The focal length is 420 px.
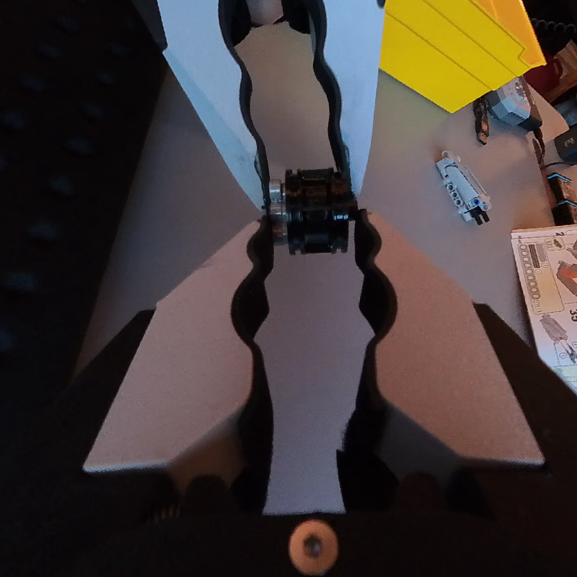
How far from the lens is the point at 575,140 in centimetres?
60.5

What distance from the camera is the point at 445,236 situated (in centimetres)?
36.0

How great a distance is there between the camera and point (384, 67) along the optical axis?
385 mm

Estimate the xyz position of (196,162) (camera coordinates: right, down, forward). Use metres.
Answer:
(-0.051, -0.074, 0.239)

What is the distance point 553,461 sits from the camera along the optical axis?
0.205 ft

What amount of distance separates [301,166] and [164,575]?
26.6 cm

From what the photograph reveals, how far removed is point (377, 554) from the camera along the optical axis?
0.052m

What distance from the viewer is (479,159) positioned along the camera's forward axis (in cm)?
45.1

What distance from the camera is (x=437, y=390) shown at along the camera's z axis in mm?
74

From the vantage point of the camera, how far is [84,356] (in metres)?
0.181

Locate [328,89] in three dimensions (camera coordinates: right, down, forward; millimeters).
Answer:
(15, -72, 142)

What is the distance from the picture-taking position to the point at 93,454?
7.0cm

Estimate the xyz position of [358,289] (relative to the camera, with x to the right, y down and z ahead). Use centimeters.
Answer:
(5.0, -0.2, 27.9)
